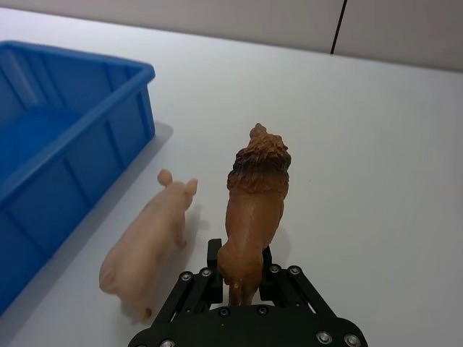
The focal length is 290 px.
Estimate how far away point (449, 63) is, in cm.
41.9
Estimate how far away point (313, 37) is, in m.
0.452
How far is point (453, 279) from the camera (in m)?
0.195
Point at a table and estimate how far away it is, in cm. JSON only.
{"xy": [375, 145], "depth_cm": 29.5}
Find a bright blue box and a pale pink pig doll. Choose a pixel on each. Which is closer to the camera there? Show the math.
Bright blue box: at (72, 166), depth: about 19.5 cm
Pale pink pig doll: at (147, 246), depth: about 15.6 cm
Depths: 15.6 < 19.5
Answer: pale pink pig doll
